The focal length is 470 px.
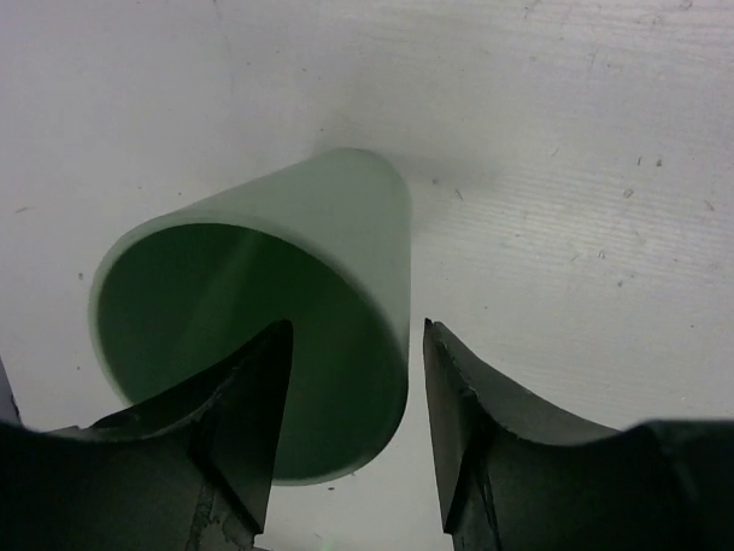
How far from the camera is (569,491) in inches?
1.81

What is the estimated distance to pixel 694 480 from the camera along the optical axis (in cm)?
3.2

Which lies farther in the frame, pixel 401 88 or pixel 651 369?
pixel 651 369

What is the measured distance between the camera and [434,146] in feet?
0.687

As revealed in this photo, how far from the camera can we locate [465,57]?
19.1 cm

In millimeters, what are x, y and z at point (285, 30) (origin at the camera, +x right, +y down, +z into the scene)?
(-35, -105, 201)

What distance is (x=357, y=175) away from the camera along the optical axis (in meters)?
0.177

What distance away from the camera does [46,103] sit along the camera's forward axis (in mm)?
240

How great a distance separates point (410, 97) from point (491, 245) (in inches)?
3.07

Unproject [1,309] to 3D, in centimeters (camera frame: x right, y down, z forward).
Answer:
(-24.2, 2.2, 31.4)

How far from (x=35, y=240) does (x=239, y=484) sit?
0.862 ft

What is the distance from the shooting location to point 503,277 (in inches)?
9.09

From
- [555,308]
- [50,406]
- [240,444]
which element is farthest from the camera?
[50,406]

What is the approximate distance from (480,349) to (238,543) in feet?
0.585

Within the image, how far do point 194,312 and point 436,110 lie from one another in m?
0.129

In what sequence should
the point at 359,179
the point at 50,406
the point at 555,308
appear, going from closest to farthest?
1. the point at 359,179
2. the point at 555,308
3. the point at 50,406

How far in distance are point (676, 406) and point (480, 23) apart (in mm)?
217

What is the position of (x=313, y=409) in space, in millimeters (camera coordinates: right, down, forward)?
(-17, 43, 151)

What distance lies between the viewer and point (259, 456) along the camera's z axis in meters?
0.108

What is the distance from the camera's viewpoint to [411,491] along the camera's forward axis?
31.4cm

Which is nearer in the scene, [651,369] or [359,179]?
[359,179]

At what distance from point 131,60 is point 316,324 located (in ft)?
0.505
